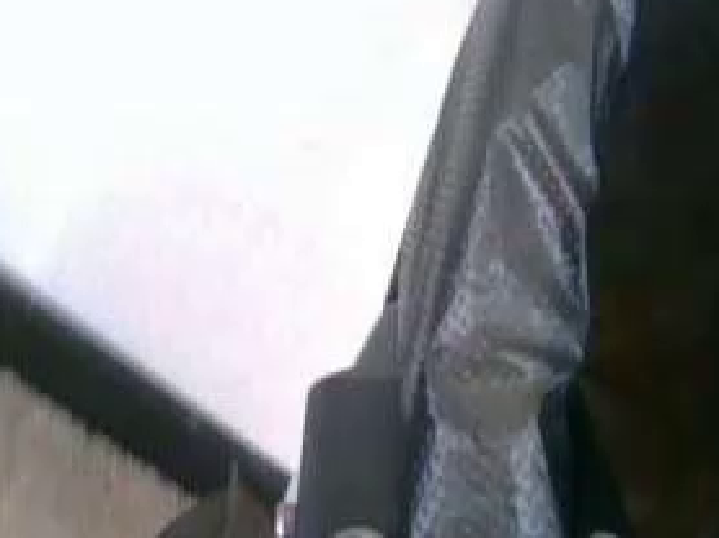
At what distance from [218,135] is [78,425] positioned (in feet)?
0.600

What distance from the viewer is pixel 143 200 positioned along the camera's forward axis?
1.372ft

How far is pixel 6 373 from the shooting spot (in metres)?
0.475

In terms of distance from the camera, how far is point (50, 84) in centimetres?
38.7

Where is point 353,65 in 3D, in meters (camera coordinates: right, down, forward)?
(-0.003, -0.066, 0.373)

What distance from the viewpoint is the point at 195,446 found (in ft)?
1.675

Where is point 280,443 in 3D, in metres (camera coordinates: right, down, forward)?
(-0.048, 0.081, 0.512)

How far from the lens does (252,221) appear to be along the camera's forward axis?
0.422 meters

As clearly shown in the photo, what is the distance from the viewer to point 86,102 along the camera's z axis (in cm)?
39.1

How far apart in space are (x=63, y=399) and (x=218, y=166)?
0.538ft

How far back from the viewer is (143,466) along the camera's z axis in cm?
51.2

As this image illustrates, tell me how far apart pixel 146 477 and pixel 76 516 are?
0.052m

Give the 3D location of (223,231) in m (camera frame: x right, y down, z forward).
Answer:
(-0.068, -0.013, 0.426)

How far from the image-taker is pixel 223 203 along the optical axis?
0.416 m

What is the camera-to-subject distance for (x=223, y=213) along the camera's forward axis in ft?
1.379
